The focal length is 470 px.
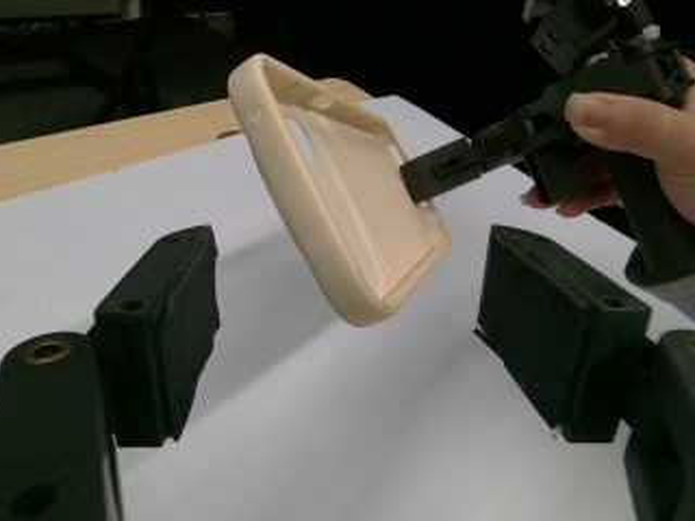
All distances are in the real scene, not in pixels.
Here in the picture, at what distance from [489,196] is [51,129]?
139.3 cm

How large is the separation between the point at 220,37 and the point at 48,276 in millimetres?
1025

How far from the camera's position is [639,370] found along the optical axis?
71mm

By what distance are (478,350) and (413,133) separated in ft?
0.998

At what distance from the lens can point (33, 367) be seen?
6.8 cm

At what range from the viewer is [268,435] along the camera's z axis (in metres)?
0.259

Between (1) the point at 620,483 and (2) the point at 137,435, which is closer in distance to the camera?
(2) the point at 137,435

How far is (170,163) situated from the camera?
1.317 feet

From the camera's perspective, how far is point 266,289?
0.332 metres

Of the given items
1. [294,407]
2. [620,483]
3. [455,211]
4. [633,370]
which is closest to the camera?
[633,370]

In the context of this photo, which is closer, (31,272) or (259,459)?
(259,459)

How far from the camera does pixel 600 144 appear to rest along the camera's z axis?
0.731 feet

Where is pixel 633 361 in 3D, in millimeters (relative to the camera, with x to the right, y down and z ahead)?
(42, 15, 72)

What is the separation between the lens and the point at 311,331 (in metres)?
0.317

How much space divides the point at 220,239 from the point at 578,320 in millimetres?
312

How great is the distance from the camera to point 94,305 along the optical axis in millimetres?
285

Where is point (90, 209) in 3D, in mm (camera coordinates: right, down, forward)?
(-192, -38, 340)
